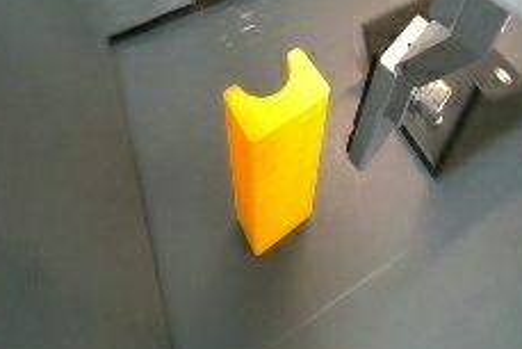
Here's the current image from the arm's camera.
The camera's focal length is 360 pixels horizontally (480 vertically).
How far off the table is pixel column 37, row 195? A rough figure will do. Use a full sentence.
Measured up from the table, pixel column 37, row 195 is at 6 cm.
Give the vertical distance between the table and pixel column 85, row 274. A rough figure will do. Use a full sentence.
Relative to the table, the height of pixel column 85, row 274 is 5 cm.
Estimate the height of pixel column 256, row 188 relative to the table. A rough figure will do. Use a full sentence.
Pixel column 256, row 188 is 7 cm above the table.
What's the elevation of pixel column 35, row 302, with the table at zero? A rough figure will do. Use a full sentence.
Measured up from the table, pixel column 35, row 302 is at 7 cm.
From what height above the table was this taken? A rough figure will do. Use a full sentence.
The camera is 24 cm above the table.
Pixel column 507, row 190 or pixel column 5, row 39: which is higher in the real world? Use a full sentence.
The one that's higher is pixel column 5, row 39.
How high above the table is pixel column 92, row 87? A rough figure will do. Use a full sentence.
Pixel column 92, row 87 is 3 cm above the table.
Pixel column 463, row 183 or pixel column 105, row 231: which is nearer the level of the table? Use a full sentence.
Of pixel column 463, row 183 and pixel column 105, row 231, pixel column 463, row 183 is lower.
